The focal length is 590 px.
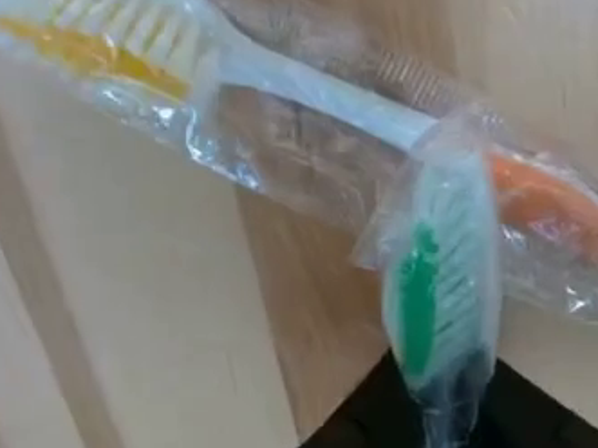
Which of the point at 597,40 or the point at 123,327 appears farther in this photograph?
the point at 123,327

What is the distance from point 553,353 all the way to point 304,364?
4.4cm

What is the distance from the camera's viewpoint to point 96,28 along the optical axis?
9.0 cm

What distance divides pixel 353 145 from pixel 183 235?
0.103 feet

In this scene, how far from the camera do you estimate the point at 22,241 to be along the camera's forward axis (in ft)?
0.337

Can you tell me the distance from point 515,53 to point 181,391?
0.080m

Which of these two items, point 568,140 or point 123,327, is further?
point 123,327

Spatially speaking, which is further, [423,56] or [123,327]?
[123,327]

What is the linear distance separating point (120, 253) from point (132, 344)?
0.017 metres

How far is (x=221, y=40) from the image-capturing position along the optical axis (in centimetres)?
8.8

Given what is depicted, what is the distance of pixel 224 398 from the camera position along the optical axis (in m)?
0.108

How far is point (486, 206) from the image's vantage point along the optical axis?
87 millimetres

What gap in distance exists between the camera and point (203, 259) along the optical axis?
0.099 meters

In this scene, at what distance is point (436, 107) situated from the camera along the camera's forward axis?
0.282 ft

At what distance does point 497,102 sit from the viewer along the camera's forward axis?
85 mm

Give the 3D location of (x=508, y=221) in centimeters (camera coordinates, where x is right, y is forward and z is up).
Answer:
(3.3, 8.8, 0.0)

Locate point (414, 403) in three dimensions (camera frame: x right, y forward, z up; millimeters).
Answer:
(15, 75, -24)

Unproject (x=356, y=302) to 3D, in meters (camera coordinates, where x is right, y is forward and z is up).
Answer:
(0.010, 0.098, -0.013)

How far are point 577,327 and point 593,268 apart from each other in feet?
0.037

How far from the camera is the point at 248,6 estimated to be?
8.6 cm

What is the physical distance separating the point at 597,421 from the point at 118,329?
8.7 centimetres
